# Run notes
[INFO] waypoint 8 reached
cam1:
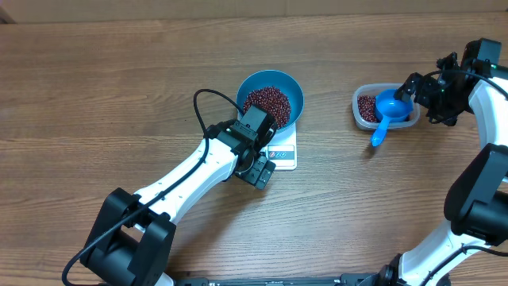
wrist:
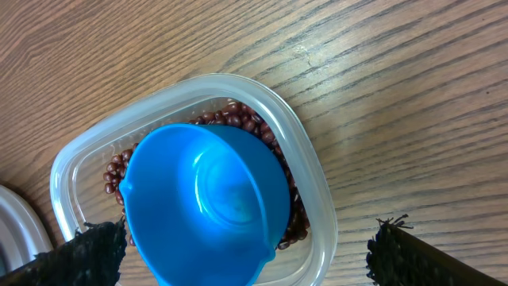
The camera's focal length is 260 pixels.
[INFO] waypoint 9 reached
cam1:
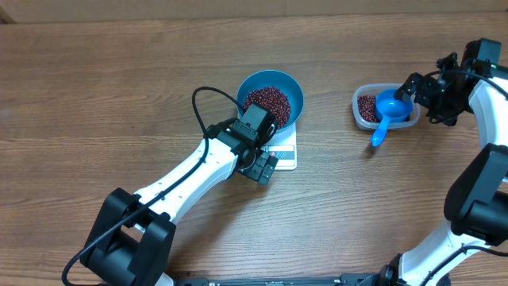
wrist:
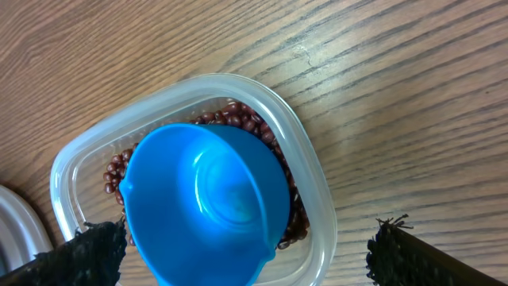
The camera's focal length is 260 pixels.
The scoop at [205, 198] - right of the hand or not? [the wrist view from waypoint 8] no
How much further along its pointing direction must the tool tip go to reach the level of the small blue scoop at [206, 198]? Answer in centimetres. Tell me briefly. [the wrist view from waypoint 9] About 6.4 centimetres along the axis.
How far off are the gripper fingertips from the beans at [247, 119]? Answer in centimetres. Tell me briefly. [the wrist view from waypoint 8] approx 6.3 centimetres
